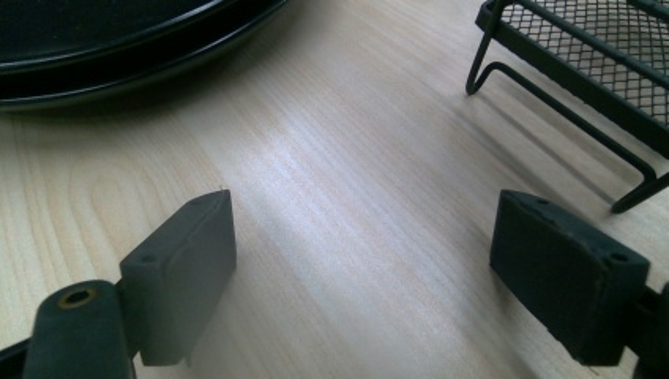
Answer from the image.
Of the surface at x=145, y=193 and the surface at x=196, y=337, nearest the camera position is the surface at x=196, y=337.
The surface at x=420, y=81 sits 139 mm from the camera.
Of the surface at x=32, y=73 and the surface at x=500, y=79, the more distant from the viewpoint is the surface at x=500, y=79.
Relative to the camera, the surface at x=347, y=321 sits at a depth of 95 mm.
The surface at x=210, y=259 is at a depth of 75 mm.
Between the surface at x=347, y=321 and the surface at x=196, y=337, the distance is 42 mm.
